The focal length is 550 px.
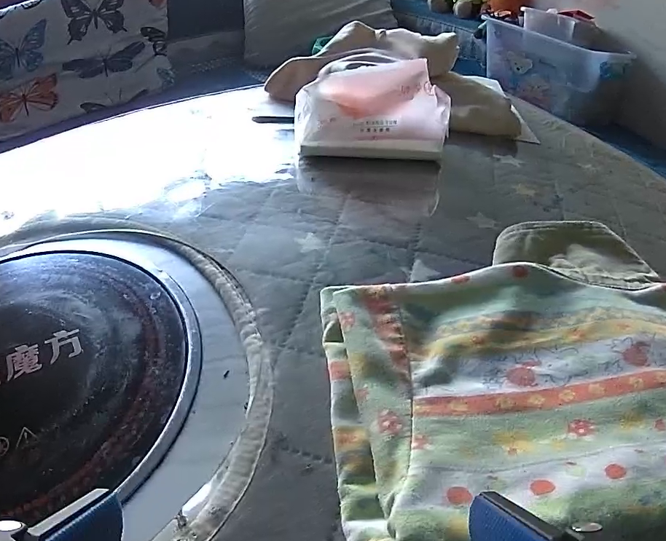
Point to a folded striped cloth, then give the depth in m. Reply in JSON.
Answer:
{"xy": [571, 406], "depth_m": 0.215}

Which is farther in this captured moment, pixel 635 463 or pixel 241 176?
pixel 241 176

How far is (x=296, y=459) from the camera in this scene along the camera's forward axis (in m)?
0.21

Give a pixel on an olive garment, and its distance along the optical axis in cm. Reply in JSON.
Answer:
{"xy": [571, 250], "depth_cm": 32.2}

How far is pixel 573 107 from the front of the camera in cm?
142.1

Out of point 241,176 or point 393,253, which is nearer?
point 393,253

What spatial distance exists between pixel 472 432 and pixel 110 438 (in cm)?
15.6

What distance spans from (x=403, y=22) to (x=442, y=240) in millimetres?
1880

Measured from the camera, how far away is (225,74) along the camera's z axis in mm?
1733

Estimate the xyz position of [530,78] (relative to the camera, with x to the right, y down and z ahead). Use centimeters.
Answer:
(59.2, -59.7, 149.4)

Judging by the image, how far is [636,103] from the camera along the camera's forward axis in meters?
1.47

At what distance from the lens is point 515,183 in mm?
428

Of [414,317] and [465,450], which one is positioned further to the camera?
[414,317]

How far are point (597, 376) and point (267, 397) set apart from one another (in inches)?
6.03

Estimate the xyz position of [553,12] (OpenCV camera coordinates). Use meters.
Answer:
(0.658, -0.799, 1.402)

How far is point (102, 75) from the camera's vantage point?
4.966 ft

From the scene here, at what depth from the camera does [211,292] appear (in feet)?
1.00

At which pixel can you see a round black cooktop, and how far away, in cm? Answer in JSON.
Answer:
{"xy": [3, 370], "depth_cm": 24.7}

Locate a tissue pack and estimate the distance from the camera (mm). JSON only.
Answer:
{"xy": [371, 119], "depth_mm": 422}

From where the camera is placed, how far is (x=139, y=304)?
293mm

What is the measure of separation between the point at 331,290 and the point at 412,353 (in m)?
0.06
